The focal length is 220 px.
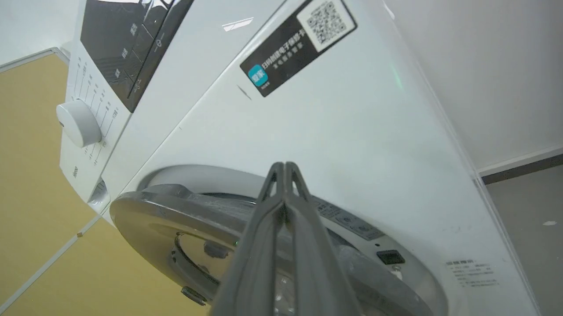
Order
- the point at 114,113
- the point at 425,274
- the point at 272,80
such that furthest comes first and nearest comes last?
the point at 114,113, the point at 425,274, the point at 272,80

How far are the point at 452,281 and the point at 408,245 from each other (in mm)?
62

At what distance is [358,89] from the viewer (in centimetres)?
12.0

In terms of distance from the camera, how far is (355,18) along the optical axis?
0.104 meters

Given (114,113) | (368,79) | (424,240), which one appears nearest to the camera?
(368,79)

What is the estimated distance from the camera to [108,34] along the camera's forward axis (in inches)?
6.97

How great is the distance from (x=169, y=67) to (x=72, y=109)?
169 millimetres

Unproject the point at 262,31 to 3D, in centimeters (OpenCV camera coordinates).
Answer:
(-1.0, -7.2, 12.5)

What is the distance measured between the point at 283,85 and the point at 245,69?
28mm

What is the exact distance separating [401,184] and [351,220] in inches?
2.51

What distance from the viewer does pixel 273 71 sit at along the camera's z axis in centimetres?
13.4

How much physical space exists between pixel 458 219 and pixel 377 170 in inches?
2.61

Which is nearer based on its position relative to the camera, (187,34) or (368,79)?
(368,79)

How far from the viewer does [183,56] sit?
157 millimetres

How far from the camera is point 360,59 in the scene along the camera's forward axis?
4.41 inches

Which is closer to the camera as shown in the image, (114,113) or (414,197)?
(414,197)

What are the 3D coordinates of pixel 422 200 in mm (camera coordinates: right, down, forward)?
(96, 31, 143)

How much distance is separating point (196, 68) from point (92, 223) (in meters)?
1.009

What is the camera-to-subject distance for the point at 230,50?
0.455ft

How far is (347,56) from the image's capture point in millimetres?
114

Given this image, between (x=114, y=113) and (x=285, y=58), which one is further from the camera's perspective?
(x=114, y=113)

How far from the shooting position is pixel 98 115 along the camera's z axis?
0.821 feet

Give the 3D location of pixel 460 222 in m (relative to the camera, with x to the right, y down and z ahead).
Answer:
(0.124, 0.046, 0.143)
